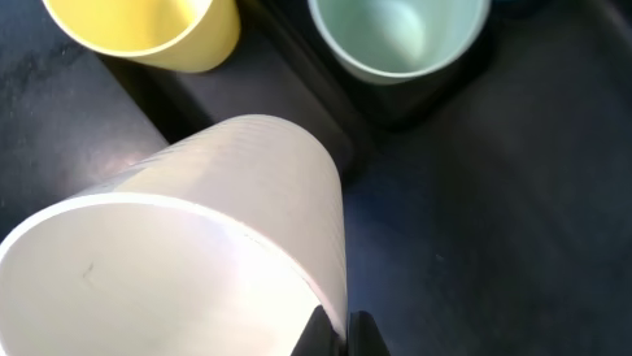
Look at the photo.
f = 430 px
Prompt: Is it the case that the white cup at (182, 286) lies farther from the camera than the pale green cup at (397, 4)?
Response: no

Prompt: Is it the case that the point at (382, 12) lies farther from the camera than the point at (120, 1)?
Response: yes

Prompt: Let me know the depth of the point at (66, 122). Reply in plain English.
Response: The camera's distance to the point at (66, 122) comes out to 272 mm.

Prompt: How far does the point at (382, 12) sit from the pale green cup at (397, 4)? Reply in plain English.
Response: The real-world distance between the pale green cup at (397, 4) and the point at (382, 12) is approximately 10 mm.

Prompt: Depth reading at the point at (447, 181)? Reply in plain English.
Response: In this image, the depth of the point at (447, 181) is roughly 261 mm.

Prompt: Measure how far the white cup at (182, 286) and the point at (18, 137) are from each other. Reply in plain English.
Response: The distance from the white cup at (182, 286) to the point at (18, 137) is 208 mm.

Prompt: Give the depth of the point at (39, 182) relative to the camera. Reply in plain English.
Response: The point at (39, 182) appears at a camera distance of 274 mm.

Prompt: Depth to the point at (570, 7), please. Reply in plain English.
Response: As far as I can tell, the point at (570, 7) is 248 mm from the camera.

